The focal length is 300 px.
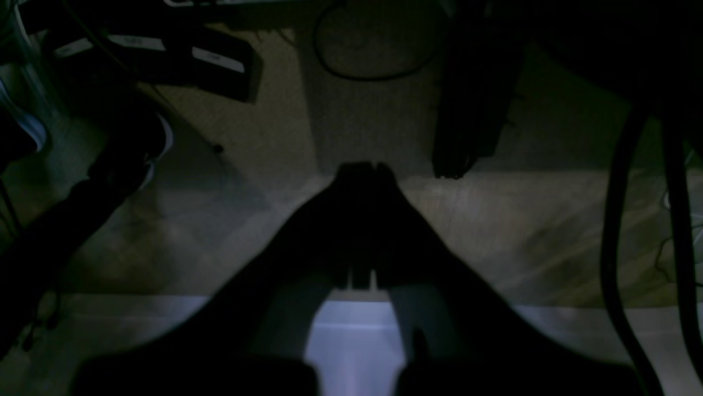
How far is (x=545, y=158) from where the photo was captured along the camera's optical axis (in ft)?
2.11

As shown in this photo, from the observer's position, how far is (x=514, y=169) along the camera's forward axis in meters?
0.67

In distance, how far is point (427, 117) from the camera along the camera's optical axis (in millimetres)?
588

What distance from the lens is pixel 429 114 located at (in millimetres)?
583

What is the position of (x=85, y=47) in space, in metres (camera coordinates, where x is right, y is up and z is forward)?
(-0.482, 0.272, 0.520)

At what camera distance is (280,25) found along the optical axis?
48.8 centimetres

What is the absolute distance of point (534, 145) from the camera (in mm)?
626

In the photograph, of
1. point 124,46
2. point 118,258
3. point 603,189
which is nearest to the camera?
point 124,46

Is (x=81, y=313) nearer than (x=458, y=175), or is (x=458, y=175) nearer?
(x=458, y=175)

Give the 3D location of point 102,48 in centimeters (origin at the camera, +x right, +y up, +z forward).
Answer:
(-44.4, 26.6, 51.2)

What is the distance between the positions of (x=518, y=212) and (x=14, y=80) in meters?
1.14

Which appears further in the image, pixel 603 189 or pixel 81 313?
pixel 81 313

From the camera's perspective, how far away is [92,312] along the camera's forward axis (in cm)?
103.9

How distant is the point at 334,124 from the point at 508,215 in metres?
0.50

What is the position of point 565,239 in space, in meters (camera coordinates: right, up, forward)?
(0.574, -0.105, 0.817)

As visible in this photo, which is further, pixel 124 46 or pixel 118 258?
pixel 118 258

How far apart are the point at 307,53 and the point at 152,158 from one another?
0.41 m

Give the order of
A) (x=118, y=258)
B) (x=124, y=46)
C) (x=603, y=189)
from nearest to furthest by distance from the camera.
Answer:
(x=124, y=46) < (x=603, y=189) < (x=118, y=258)

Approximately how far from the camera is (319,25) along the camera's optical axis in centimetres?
48.7

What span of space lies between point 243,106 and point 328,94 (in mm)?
174

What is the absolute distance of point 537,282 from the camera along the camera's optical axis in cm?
96.2

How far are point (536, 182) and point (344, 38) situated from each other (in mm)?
530

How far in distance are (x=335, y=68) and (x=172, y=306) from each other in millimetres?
1038
